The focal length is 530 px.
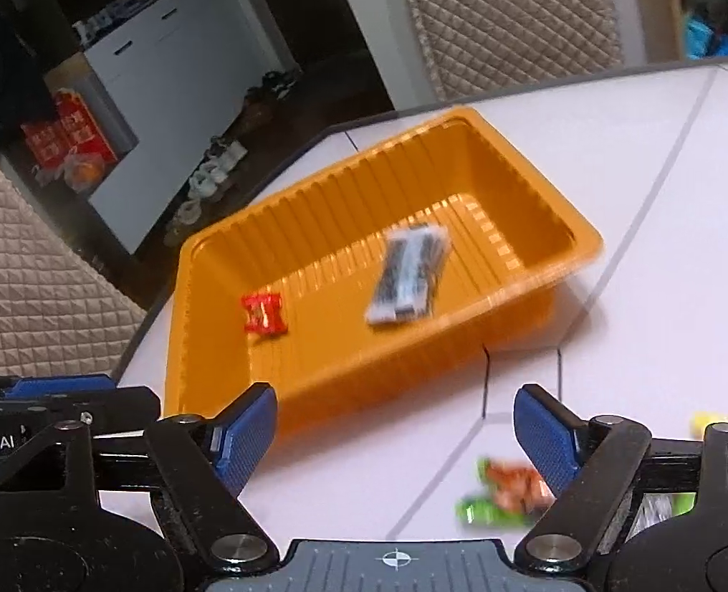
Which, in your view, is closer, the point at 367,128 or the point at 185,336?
the point at 185,336

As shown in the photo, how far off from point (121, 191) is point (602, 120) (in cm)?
209.7

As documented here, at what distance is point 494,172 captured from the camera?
369 mm

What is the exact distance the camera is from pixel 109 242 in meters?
2.094

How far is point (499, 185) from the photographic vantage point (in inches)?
14.47

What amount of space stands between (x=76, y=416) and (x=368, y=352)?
0.149m

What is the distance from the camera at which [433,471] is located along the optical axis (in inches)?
11.42

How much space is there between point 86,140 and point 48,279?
4.863 ft

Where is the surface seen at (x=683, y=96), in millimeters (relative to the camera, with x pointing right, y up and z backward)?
(305, 189, -421)

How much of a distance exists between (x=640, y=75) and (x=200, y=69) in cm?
249.4

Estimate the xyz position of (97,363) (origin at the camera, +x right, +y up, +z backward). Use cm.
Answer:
(-51.2, -13.3, -93.2)

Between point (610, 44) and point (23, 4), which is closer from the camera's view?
point (610, 44)

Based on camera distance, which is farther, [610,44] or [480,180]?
[610,44]

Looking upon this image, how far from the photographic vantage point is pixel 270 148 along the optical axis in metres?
2.497

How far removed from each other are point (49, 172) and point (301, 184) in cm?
220.7

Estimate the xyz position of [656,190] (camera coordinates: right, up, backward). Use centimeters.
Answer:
(22.2, 7.9, -35.9)

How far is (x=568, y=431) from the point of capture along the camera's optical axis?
100mm

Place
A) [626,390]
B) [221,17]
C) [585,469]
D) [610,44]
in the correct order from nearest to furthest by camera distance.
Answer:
[585,469], [626,390], [610,44], [221,17]

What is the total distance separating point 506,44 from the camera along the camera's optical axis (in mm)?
1022

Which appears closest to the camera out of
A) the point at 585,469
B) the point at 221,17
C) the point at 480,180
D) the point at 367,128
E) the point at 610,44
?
the point at 585,469

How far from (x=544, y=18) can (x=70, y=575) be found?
45.61 inches

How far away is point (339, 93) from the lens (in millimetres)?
2627

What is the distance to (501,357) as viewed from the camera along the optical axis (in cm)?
32.3
